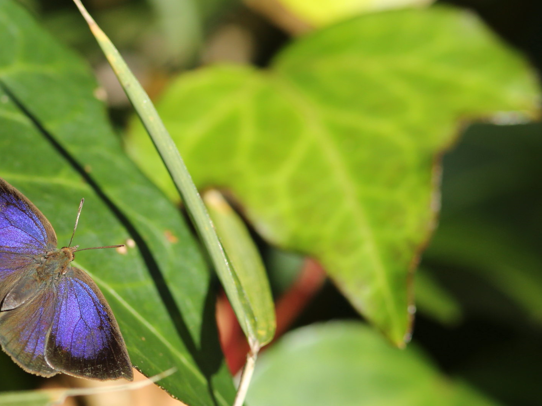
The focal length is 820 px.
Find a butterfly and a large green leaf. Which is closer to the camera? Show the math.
Butterfly: at (30, 283), depth ≈ 11.3 cm
Large green leaf: at (348, 141), depth ≈ 14.3 cm
Depths: 11.3 < 14.3
Answer: butterfly
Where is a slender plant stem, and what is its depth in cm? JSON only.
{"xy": [174, 169], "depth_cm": 9.6}
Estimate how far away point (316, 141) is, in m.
0.144
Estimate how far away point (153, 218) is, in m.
0.117
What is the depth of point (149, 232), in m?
0.115
